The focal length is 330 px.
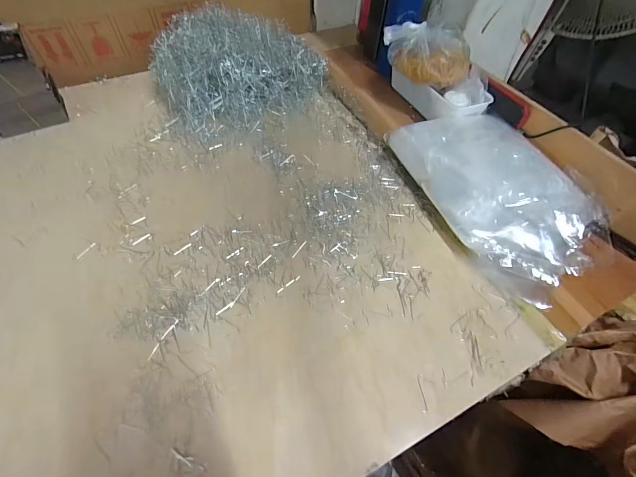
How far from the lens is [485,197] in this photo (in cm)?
44.6

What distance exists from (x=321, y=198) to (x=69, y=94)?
53.6 centimetres

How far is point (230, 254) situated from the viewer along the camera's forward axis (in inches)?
17.09

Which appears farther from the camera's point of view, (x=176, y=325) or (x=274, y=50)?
(x=274, y=50)

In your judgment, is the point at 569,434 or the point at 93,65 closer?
the point at 569,434

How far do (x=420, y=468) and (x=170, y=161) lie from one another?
846mm

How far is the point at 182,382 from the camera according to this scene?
341 millimetres

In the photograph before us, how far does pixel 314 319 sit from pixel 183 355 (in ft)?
0.480

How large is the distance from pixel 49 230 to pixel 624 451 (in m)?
0.792

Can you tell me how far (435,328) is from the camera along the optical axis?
39.3 centimetres

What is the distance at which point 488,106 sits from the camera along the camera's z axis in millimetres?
569

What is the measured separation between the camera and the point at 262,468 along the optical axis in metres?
0.303

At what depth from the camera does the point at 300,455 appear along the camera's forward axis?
1.017 feet

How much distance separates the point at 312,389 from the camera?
344 millimetres

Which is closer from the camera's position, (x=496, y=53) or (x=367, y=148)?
(x=367, y=148)

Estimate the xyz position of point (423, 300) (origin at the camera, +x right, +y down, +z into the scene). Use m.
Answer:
(0.130, 0.077, 0.412)

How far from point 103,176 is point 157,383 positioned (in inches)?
13.09

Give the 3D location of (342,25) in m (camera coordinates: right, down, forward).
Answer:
(0.062, -0.535, 0.838)

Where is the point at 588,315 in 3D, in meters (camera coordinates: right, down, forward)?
(0.334, 0.095, 0.411)

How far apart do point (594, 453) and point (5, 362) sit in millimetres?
724

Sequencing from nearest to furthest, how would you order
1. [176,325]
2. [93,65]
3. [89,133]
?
[176,325] < [89,133] < [93,65]

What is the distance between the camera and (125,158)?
53.1cm

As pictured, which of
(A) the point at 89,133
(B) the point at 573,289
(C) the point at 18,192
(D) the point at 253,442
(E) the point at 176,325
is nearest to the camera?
(D) the point at 253,442
